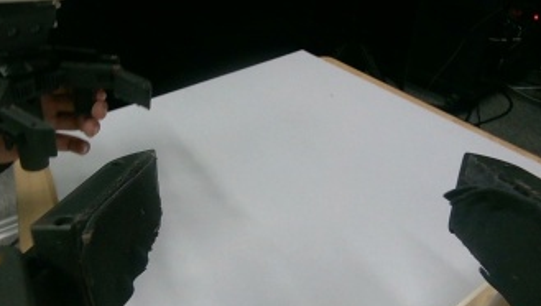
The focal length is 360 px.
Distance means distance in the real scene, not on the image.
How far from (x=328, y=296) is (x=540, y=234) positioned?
264 mm

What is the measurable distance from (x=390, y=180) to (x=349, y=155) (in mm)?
63

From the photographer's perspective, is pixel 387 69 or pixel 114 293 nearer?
pixel 114 293

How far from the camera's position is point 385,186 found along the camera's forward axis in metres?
0.41

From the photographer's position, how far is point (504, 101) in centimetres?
173.5

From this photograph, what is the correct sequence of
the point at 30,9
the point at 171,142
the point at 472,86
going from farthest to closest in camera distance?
the point at 472,86 > the point at 171,142 > the point at 30,9

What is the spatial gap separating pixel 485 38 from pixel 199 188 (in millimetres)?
1520

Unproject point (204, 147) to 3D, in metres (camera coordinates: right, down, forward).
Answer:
(-0.090, -0.008, 0.490)

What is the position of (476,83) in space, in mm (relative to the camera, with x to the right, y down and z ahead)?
(925, -314, 1605)

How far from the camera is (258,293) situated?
0.31m

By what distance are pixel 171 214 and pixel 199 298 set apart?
11.1 centimetres

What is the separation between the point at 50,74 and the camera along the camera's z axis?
0.29 metres

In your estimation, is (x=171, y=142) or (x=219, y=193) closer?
(x=219, y=193)

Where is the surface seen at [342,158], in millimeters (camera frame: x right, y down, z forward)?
(92, 7, 455)

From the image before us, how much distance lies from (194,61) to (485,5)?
3.639 feet

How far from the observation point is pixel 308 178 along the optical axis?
0.43 meters

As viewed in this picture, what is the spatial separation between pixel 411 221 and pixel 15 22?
392mm

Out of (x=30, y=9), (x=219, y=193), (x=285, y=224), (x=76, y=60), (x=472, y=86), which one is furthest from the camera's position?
(x=472, y=86)

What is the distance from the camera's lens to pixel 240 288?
318mm

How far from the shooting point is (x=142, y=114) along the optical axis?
567 mm

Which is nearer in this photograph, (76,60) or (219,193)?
(76,60)

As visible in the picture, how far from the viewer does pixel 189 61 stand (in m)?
1.11

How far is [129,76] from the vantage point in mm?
309
